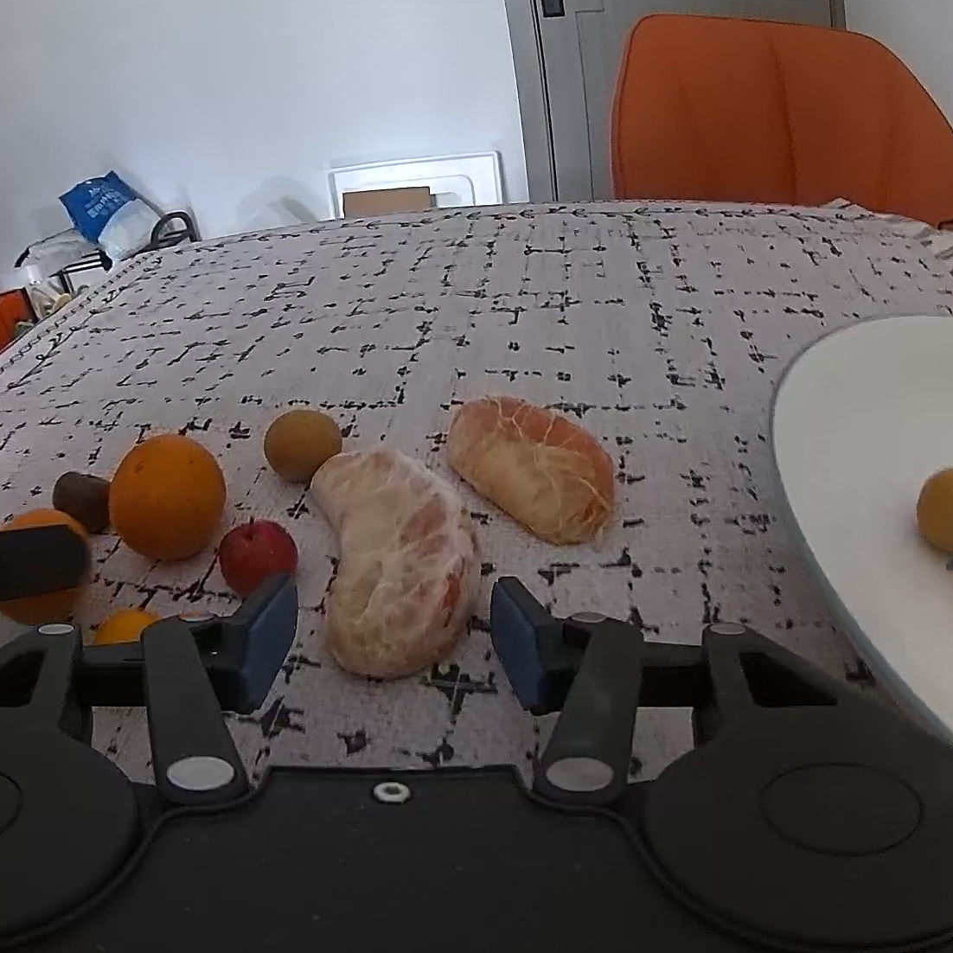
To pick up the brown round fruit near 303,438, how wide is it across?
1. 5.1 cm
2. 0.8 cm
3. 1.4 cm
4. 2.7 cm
4. 2.7 cm
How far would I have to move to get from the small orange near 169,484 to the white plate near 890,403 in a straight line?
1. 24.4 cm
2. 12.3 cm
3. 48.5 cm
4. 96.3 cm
1. 24.4 cm
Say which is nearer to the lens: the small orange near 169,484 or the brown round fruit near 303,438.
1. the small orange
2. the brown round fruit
1. the small orange
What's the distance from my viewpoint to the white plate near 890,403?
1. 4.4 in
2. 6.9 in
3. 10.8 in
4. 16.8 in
2. 6.9 in
